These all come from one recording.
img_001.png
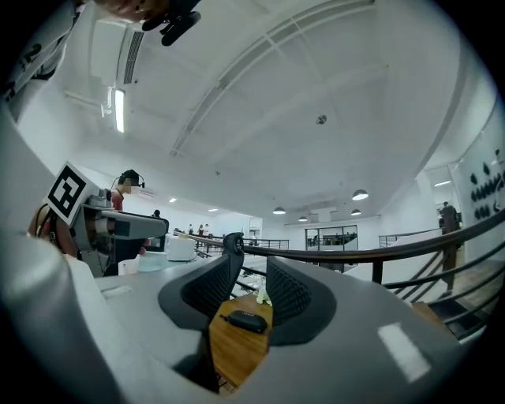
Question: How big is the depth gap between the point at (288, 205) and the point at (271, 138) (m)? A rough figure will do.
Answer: 3.0

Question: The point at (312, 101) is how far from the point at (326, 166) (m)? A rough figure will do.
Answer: 2.0

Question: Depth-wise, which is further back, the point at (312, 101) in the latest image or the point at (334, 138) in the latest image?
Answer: point at (334, 138) in the latest image

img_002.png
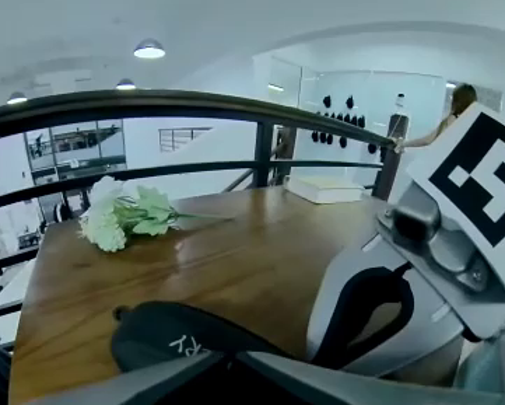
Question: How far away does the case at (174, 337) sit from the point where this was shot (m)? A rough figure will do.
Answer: 0.1

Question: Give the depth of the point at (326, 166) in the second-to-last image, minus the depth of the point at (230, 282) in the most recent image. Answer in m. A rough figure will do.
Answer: 2.9

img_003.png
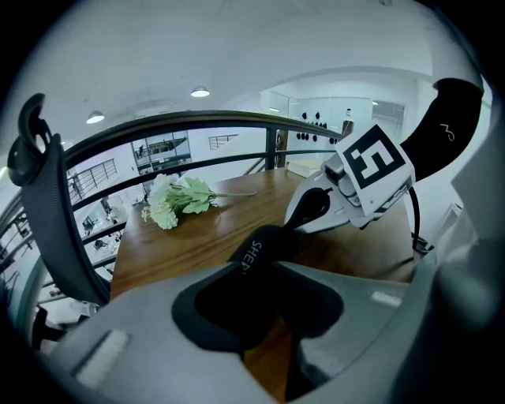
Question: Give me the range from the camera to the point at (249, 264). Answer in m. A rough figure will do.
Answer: 0.1

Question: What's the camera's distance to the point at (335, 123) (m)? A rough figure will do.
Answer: 2.8

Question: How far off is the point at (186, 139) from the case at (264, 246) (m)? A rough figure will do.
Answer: 5.7

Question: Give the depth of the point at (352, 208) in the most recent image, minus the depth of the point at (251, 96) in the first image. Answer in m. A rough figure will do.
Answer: -1.8

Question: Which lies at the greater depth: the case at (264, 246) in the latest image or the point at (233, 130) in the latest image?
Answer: point at (233, 130) in the latest image

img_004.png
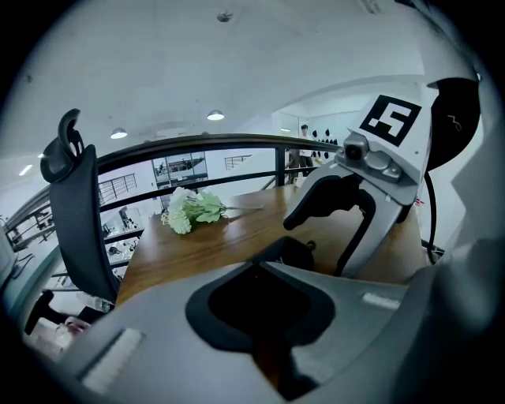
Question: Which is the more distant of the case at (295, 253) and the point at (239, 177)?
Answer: point at (239, 177)

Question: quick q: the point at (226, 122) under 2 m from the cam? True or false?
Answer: False.

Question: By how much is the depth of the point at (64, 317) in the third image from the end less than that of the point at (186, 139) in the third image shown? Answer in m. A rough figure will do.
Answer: 4.1

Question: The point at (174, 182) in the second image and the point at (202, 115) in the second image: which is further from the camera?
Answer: point at (174, 182) in the second image

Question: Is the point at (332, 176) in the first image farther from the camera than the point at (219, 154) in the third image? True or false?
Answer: True.

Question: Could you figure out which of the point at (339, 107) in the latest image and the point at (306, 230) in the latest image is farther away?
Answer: point at (339, 107) in the latest image

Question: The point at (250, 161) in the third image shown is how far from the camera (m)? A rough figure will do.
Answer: 2.3

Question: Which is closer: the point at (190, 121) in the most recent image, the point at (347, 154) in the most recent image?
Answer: point at (347, 154) in the most recent image

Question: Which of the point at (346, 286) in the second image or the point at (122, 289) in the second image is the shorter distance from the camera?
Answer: point at (346, 286) in the second image

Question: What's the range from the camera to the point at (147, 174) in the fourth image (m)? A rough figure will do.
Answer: 4.1

